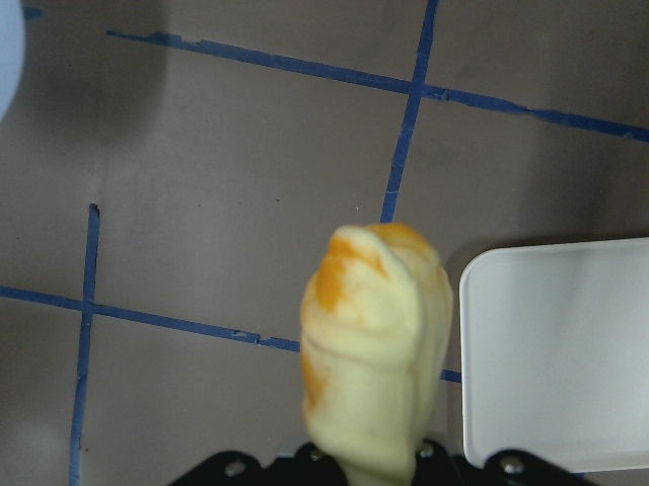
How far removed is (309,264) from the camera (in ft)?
1.34

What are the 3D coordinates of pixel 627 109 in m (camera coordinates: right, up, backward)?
(0.239, 0.106, -0.374)

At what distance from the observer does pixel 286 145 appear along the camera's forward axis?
1.270 ft

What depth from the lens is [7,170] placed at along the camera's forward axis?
1.304 feet

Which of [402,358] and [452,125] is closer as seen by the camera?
[402,358]

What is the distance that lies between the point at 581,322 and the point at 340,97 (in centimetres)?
28.3

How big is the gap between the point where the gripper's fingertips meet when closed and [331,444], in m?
0.04

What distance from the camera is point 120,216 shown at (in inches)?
15.89

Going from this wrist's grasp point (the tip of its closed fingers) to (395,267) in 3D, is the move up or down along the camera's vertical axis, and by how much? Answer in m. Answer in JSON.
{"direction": "up", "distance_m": 0.050}

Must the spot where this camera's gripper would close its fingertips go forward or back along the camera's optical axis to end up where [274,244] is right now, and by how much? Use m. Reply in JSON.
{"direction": "forward", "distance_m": 0.246}

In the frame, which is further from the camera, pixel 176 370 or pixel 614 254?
pixel 176 370

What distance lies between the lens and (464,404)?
1.401ft

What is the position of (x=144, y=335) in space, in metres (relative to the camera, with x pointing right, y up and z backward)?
(-0.165, -0.084, -0.428)

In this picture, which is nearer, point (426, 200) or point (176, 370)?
point (426, 200)

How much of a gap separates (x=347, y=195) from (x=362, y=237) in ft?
0.79

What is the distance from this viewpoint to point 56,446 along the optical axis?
1.495 ft

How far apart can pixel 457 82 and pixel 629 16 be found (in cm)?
13.8

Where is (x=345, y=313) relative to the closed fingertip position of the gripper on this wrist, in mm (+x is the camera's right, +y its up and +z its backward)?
(-6, 35, 8)

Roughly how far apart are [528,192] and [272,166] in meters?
0.21

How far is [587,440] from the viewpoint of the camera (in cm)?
43.3

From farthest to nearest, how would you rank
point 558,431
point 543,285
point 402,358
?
point 558,431 → point 543,285 → point 402,358

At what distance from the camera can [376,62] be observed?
0.37m

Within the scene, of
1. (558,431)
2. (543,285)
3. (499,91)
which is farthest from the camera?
(558,431)

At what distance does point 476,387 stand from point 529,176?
0.629 ft

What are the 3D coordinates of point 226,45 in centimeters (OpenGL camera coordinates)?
(-7.9, 15.6, -37.1)

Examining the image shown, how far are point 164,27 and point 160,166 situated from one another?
109mm

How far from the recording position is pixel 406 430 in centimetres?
12.7
